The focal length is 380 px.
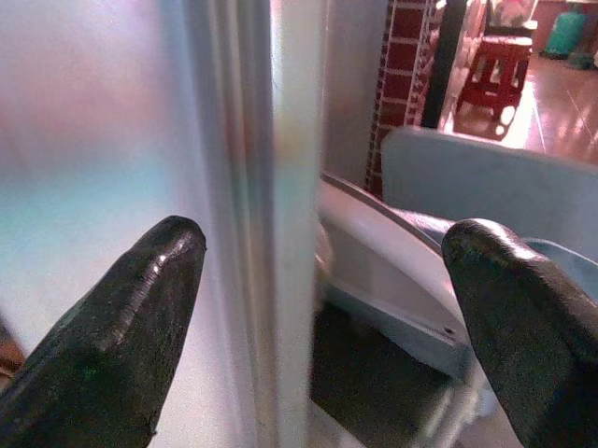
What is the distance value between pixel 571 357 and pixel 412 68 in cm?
77.7

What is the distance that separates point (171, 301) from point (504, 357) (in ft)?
0.229

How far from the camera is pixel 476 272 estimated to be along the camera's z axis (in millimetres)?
83

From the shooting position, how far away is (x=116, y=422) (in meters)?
0.062

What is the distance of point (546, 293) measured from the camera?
0.068m

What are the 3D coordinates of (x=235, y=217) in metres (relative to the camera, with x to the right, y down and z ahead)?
(-0.024, -0.001, 0.149)

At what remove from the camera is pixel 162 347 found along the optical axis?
0.244 feet

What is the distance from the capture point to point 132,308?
0.063 metres

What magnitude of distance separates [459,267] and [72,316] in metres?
0.082

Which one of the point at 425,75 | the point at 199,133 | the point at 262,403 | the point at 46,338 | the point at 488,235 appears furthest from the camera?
the point at 425,75

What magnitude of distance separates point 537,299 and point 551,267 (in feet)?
0.034

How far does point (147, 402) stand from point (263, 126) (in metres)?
0.090

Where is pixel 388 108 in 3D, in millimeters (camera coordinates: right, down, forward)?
(197, -241, 803)

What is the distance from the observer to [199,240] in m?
0.097

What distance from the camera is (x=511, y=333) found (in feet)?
0.241

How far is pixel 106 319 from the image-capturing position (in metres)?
0.060

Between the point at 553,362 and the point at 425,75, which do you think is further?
the point at 425,75

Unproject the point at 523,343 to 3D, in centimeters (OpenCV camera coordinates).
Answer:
(4.3, 2.3, 7.0)

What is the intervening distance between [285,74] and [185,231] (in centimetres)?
6.3

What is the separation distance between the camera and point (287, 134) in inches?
5.14

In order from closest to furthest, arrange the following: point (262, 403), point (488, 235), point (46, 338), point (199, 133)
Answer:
point (46, 338), point (488, 235), point (199, 133), point (262, 403)

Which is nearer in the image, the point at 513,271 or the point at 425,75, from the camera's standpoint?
the point at 513,271

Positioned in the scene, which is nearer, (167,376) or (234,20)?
(167,376)
